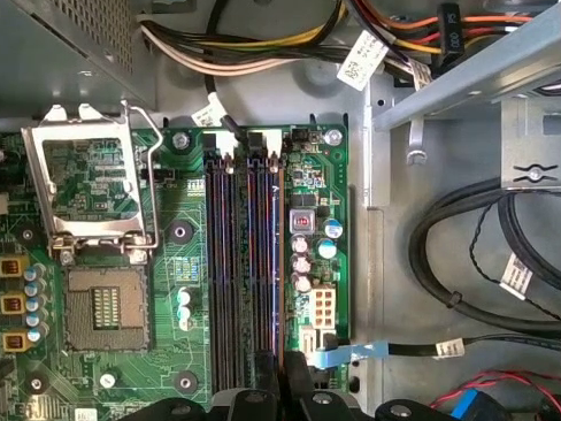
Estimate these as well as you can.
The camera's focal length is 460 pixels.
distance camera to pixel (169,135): 21.4 cm.
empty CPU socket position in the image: (104,301)
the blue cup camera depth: No blue cup in this image.
